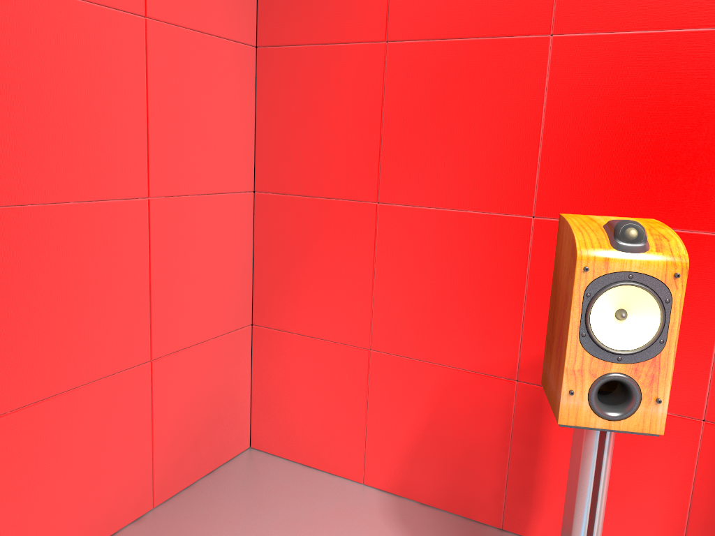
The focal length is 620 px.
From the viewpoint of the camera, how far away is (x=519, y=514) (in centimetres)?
194

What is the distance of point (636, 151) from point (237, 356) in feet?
4.88

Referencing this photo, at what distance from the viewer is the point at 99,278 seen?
169 cm

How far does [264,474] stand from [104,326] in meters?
0.86

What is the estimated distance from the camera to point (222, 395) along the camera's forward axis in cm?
223

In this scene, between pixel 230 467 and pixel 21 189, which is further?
pixel 230 467

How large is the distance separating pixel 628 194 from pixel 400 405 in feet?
3.20

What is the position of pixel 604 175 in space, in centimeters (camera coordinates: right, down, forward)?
(67, -25, 168)

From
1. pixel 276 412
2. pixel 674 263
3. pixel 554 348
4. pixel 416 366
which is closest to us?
pixel 674 263

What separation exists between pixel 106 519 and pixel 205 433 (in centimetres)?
44

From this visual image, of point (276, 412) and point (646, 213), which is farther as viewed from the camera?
point (276, 412)

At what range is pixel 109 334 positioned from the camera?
68.8 inches

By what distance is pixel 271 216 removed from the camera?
7.28ft

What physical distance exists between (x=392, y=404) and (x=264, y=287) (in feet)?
2.07

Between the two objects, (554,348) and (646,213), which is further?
(646,213)

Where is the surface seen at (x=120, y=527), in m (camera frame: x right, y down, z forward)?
(-0.72, 0.79, 1.88)

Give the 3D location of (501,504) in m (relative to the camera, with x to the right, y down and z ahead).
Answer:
(0.46, 0.75, 1.96)

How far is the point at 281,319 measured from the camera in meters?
2.26

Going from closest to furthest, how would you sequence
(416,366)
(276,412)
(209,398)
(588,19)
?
(588,19), (416,366), (209,398), (276,412)

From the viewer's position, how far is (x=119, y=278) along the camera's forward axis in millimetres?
1750

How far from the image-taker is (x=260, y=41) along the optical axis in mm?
2136

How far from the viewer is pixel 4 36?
1379 millimetres

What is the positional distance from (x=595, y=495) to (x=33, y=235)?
1425 mm
